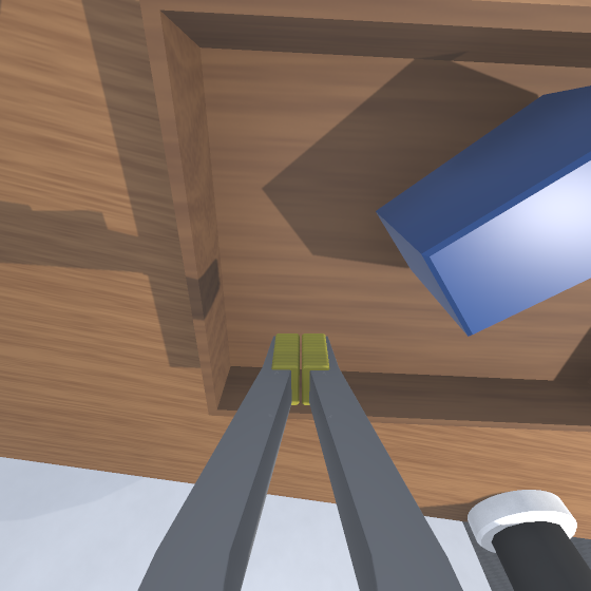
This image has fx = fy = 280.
The actual distance between the block at (503, 214) and the tray at (317, 173) is close to 7.8 cm.
From where the picture was taken, the tray at (317, 173) is about 12.8 cm away.
The camera depth at the block at (503, 214) is 7.6 cm.
In the depth comparison of the point at (556, 127) and the point at (500, 72), the closer one is the point at (556, 127).
